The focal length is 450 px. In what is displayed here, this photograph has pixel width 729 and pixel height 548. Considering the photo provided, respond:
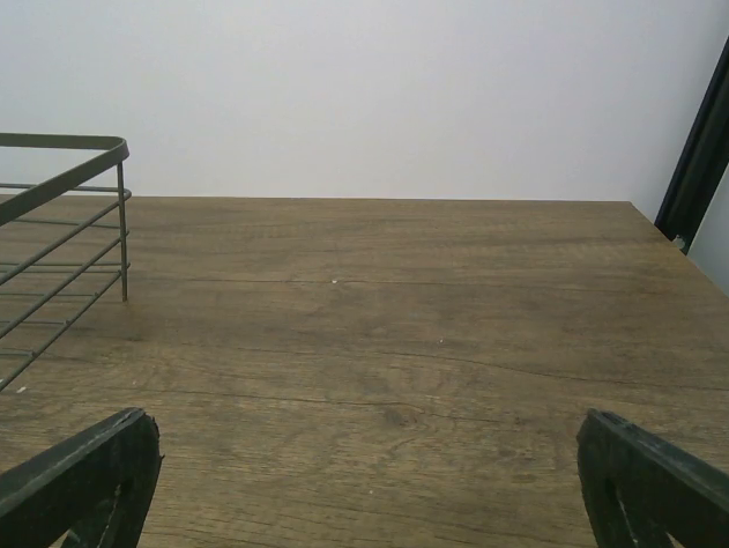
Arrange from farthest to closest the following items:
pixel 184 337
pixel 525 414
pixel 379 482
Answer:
1. pixel 184 337
2. pixel 525 414
3. pixel 379 482

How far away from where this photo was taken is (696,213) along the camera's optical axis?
0.46m

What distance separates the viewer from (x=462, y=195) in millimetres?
497

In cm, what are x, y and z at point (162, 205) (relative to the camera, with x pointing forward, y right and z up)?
(49.6, -22.5, 7.6)

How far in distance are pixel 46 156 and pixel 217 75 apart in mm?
230

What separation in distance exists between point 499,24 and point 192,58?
29.3 centimetres

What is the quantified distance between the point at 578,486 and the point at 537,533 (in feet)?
0.11

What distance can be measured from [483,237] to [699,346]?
7.35 inches

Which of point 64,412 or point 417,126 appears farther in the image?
point 417,126

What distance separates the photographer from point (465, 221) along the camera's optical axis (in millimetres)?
451

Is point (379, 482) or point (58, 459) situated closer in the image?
point (58, 459)

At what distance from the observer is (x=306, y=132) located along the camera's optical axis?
470 millimetres

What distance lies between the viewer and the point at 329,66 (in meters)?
0.43

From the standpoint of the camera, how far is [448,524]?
199 millimetres

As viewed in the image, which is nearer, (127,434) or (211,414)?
(127,434)

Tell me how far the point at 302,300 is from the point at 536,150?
11.64 inches

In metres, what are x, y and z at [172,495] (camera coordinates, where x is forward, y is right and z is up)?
(0.211, -0.091, -0.105)

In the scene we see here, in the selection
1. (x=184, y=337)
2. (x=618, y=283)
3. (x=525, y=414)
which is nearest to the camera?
(x=525, y=414)

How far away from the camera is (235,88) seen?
0.45m

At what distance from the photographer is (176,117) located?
0.47 m

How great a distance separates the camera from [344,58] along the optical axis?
42.9cm

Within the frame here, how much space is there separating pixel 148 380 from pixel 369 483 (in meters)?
0.15

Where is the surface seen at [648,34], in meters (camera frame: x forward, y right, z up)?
(0.403, 0.255, 0.215)
